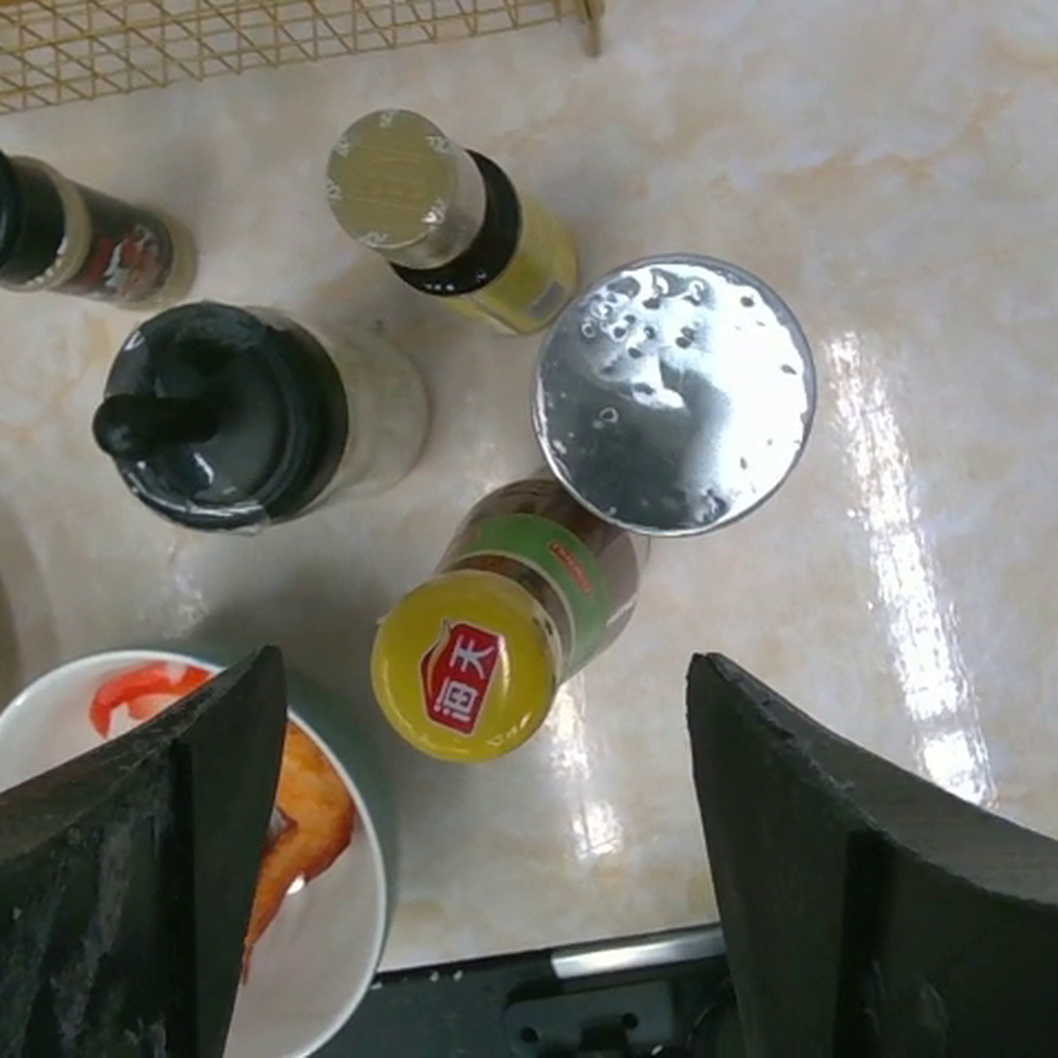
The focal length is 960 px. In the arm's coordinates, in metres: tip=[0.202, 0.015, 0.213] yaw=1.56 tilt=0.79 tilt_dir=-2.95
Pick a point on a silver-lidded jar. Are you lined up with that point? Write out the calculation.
Silver-lidded jar: at (673, 395)
Where the gripper would land if lowered straight down: (501, 648)
Error right in the image: about 0.027 m
Error up in the image: about 0.044 m
Image right, in the arm's axes = (cos(yaw), sin(yaw)) = (cos(1.56), sin(1.56)) = (0.011, 1.000)
Image up, in the arm's axes = (-sin(yaw), cos(yaw)) = (-1.000, 0.011)
Move = error right * image right + error up * image up = 0.027 * (0.011, 1.000) + 0.044 * (-1.000, 0.011) = (-0.044, 0.027) m
Target = tip + move = (0.202, 0.015) + (-0.044, 0.027) = (0.158, 0.042) m
Length of the move = sqrt((-0.044)^2 + 0.027^2) = 0.052 m
Lined up (within 0.02 m)? 0.052 >= 0.02, so no
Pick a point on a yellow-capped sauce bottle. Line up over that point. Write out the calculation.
Yellow-capped sauce bottle: at (468, 657)
Where the gripper would land if lowered straight down: (501, 648)
Error right in the image: about -0.006 m
Error up in the image: about -0.002 m
Image right, in the arm's axes = (cos(yaw), sin(yaw)) = (cos(1.56), sin(1.56)) = (0.011, 1.000)
Image up, in the arm's axes = (-sin(yaw), cos(yaw)) = (-1.000, 0.011)
Move = error right * image right + error up * image up = -0.006 * (0.011, 1.000) + (-0.002) * (-1.000, 0.011) = (0.002, -0.006) m
Target = tip + move = (0.202, 0.015) + (0.002, -0.006) = (0.204, 0.009) m
Length of the move = sqrt(0.002^2 + (-0.006)^2) = 0.006 m
Lined up already (within 0.02 m)? 0.006 < 0.02, so yes
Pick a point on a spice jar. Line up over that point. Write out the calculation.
Spice jar: at (5, 217)
Where the gripper would land if lowered straight down: (501, 648)
Error right in the image: about -0.158 m
Error up in the image: about 0.096 m
Image right, in the arm's axes = (cos(yaw), sin(yaw)) = (cos(1.56), sin(1.56)) = (0.011, 1.000)
Image up, in the arm's axes = (-sin(yaw), cos(yaw)) = (-1.000, 0.011)
Move = error right * image right + error up * image up = -0.158 * (0.011, 1.000) + 0.096 * (-1.000, 0.011) = (-0.098, -0.157) m
Target = tip + move = (0.202, 0.015) + (-0.098, -0.157) = (0.104, -0.142) m
Length of the move = sqrt((-0.098)^2 + (-0.157)^2) = 0.185 m
Lined up already (within 0.02 m)? 0.185 >= 0.02, so no
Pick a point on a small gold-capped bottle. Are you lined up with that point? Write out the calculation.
Small gold-capped bottle: at (448, 217)
Where the gripper would land if lowered straight down: (501, 648)
Error right in the image: about -0.020 m
Error up in the image: about 0.081 m
Image right, in the arm's axes = (cos(yaw), sin(yaw)) = (cos(1.56), sin(1.56)) = (0.011, 1.000)
Image up, in the arm's axes = (-sin(yaw), cos(yaw)) = (-1.000, 0.011)
Move = error right * image right + error up * image up = -0.020 * (0.011, 1.000) + 0.081 * (-1.000, 0.011) = (-0.081, -0.019) m
Target = tip + move = (0.202, 0.015) + (-0.081, -0.019) = (0.121, -0.004) m
Length of the move = sqrt((-0.081)^2 + (-0.019)^2) = 0.083 m
Lined up (within 0.02 m)? 0.083 >= 0.02, so no
